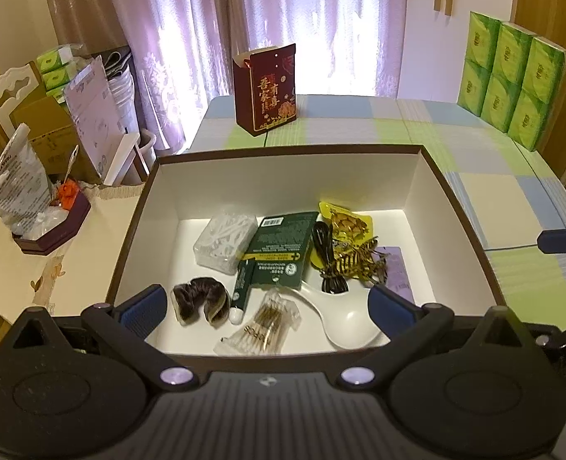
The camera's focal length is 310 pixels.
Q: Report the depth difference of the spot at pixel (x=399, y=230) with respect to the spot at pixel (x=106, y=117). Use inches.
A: -26.0 in.
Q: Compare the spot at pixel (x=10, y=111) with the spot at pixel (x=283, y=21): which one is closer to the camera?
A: The spot at pixel (x=10, y=111).
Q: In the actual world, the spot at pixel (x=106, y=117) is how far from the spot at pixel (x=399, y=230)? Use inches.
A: 47.9 in.
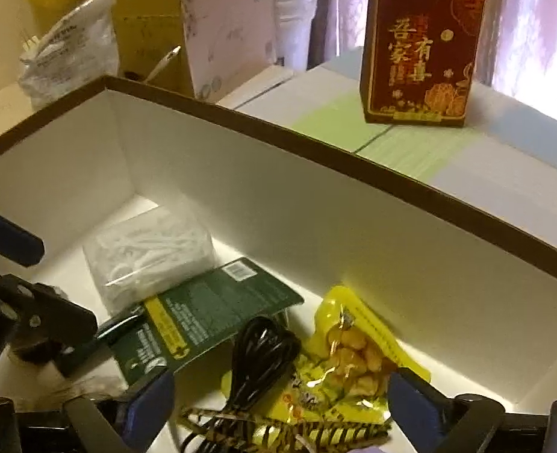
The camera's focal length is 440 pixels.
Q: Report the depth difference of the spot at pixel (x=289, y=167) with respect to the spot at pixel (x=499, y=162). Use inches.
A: -6.3 in.
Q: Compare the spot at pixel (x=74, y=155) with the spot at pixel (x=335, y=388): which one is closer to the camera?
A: The spot at pixel (x=335, y=388).
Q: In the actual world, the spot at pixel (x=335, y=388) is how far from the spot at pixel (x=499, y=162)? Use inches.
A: 11.5 in.
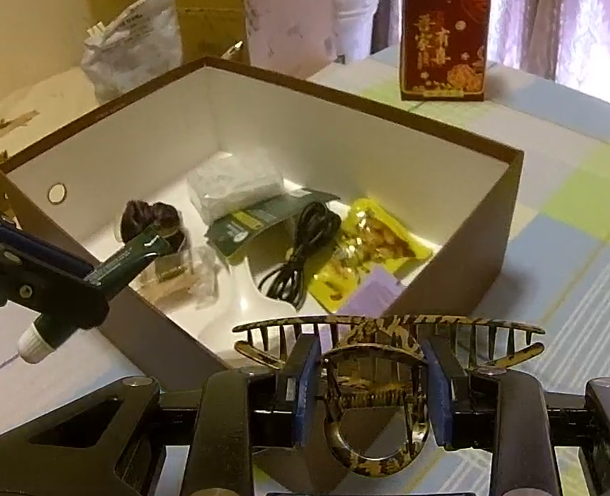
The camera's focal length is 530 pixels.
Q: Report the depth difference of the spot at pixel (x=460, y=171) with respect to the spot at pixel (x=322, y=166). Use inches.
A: -4.1 in.
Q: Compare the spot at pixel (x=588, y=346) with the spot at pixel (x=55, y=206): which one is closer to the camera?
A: The spot at pixel (x=588, y=346).
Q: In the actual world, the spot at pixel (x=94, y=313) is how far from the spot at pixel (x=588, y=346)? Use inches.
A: 13.2 in.
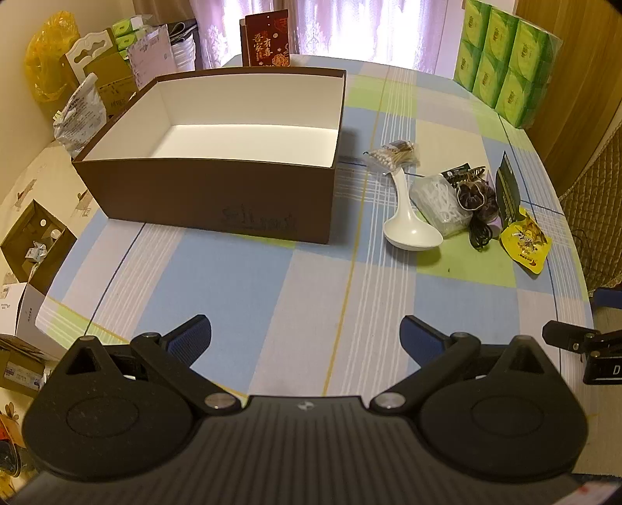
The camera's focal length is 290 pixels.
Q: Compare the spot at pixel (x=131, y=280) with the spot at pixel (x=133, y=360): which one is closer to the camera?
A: The spot at pixel (x=133, y=360).
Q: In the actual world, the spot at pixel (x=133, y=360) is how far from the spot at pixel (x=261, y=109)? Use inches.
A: 18.8 in.
